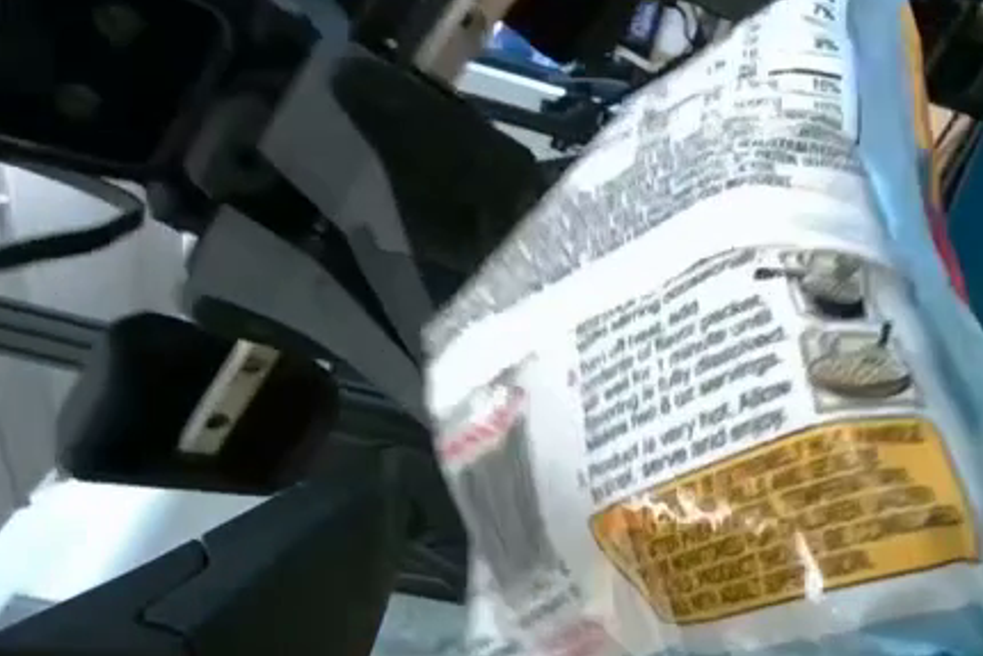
Lining my fingers up with the bag @ <762, 405> takes a sideways move of 5 mm right.
In this camera frame, the fingers aim at the bag @ <762, 405> once they move up.
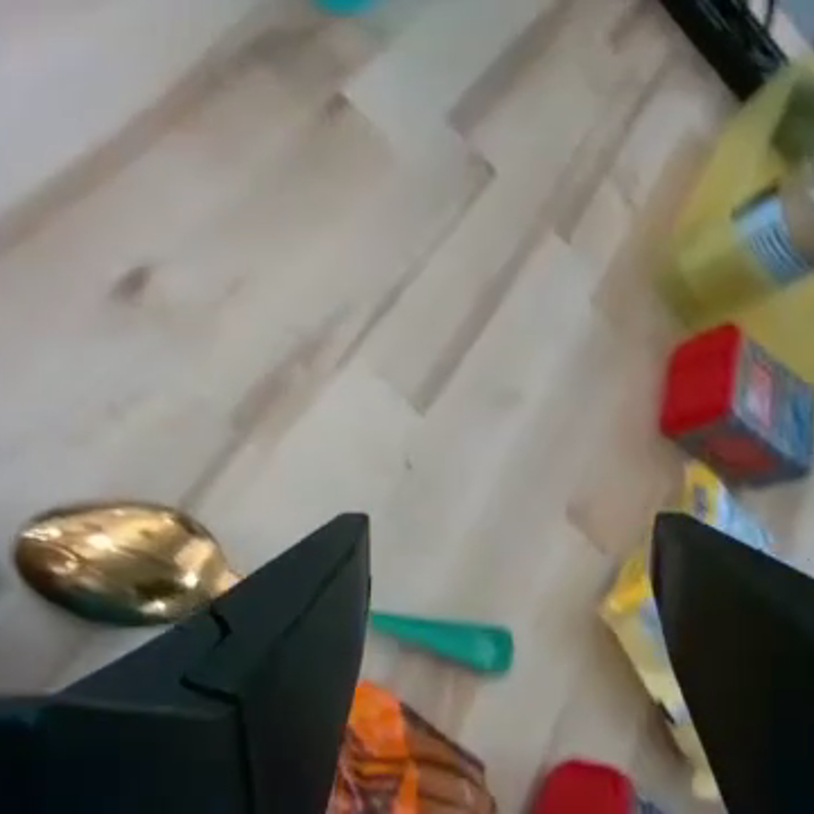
Lining my fingers up with the gold spoon @ <120, 561> takes a sideways move of 119 mm left.
In this camera frame, the fingers aim at the gold spoon @ <120, 561> once they move down.
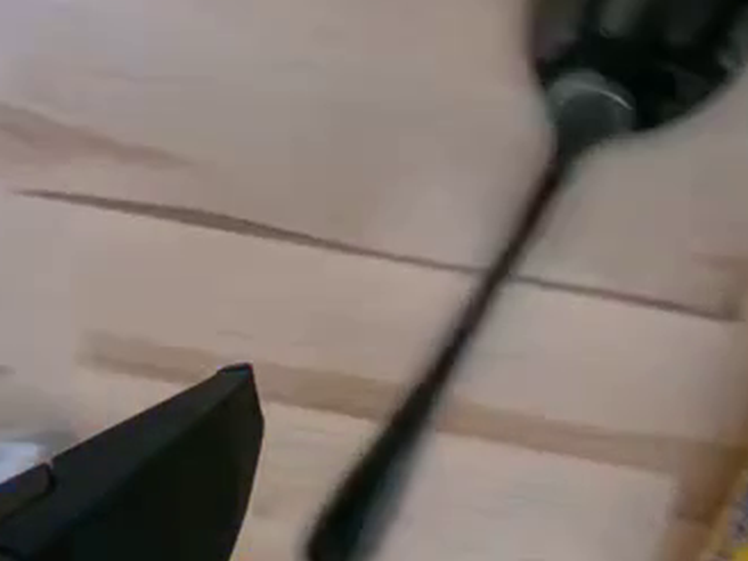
In this camera frame, the fingers aim at the black spoon @ <527, 215> once they move up.
